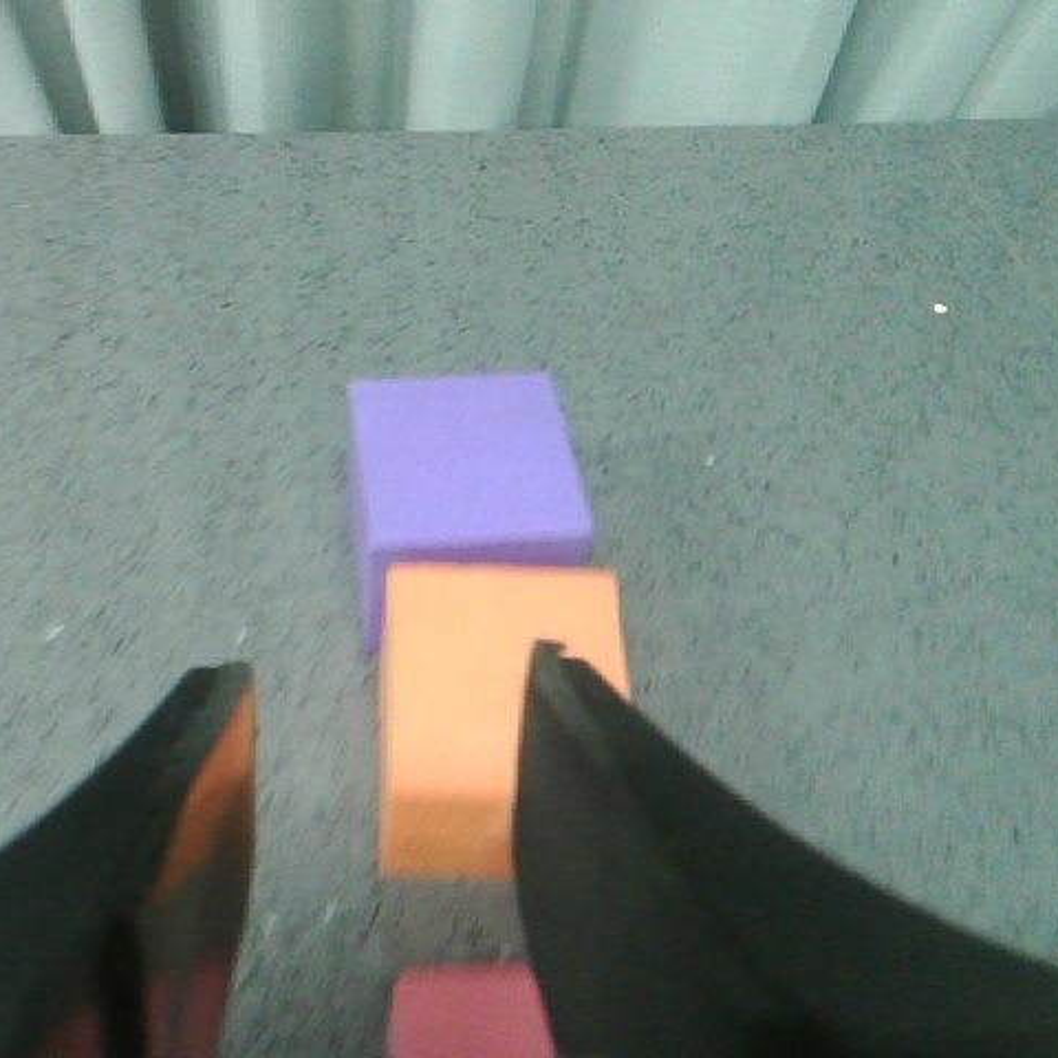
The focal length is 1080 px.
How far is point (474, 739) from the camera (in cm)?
25.0
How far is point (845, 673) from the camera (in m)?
0.33
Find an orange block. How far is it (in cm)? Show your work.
Pixel: (461, 622)
Endpoints: (503, 878), (507, 567)
Size in the image = sqrt((507 - 503)^2 + (878 - 567)^2) = 311 px
Real size: about 8.1 cm
Depth = focal length * real size / size in the image = 1080 * 8.1 / 311 = 28.1 cm
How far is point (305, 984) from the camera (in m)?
0.27
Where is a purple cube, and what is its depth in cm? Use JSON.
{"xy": [466, 474], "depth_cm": 29.7}
